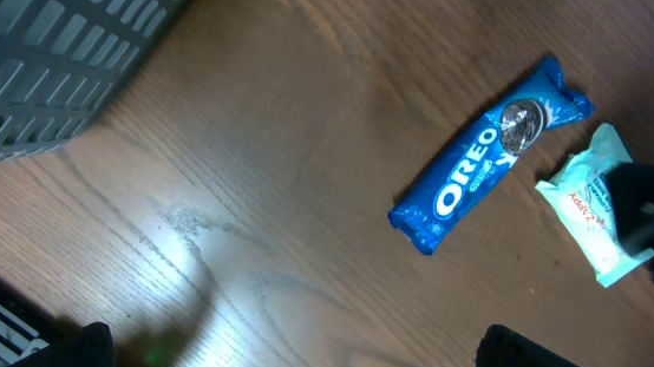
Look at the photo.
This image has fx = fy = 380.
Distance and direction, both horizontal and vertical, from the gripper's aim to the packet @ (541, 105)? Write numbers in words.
Two hundred ten millimetres to the right, then eleven millimetres up

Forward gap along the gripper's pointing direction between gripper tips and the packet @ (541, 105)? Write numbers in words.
Two hundred fifty-seven millimetres

